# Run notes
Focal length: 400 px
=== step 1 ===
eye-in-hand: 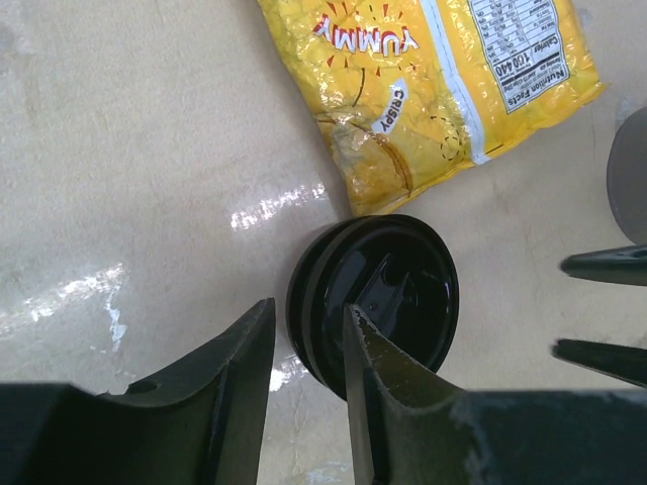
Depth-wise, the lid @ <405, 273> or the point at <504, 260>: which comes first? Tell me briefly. The lid @ <405, 273>.
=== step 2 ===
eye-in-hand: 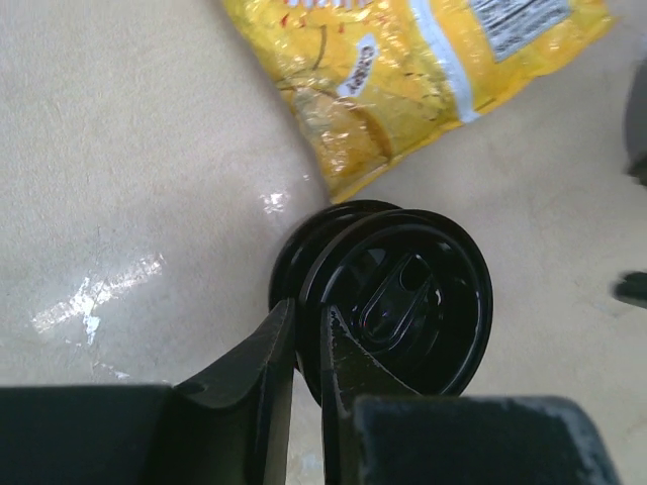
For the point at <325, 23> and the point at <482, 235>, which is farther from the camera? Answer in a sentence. That would be the point at <482, 235>.
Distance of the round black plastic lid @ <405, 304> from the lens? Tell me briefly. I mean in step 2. 0.173 m, roughly.
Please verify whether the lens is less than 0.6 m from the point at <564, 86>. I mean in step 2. yes
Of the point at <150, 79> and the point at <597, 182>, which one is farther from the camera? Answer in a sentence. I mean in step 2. It's the point at <597, 182>.
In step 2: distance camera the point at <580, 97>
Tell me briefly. 0.231 m from the camera.
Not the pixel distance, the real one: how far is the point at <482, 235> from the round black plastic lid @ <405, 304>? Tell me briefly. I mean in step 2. Looks like 0.079 m.
